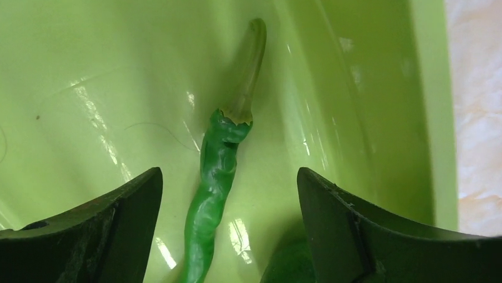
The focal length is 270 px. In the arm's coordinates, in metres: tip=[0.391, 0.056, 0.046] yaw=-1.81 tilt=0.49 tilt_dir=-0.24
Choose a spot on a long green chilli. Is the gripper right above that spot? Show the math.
Long green chilli: pixel (230, 119)
Spot straight below the gripper: (230, 169)
Error right in the image: about 0.000 m
Error up in the image: about 0.030 m
Image right, in the arm's axes = (cos(yaw), sin(yaw)) = (cos(-1.81), sin(-1.81)) = (-0.237, -0.972)
Image up, in the arm's axes = (-sin(yaw), cos(yaw)) = (0.972, -0.237)
Move = error right * image right + error up * image up = 0.000 * (-0.237, -0.972) + 0.030 * (0.972, -0.237) = (0.029, -0.007) m
Target = tip + move = (0.391, 0.056) + (0.029, -0.007) = (0.420, 0.049) m
Distance to move = sqrt(0.029^2 + (-0.007)^2) = 0.030 m
Lined up (within 0.02 m)? 0.030 >= 0.02, so no
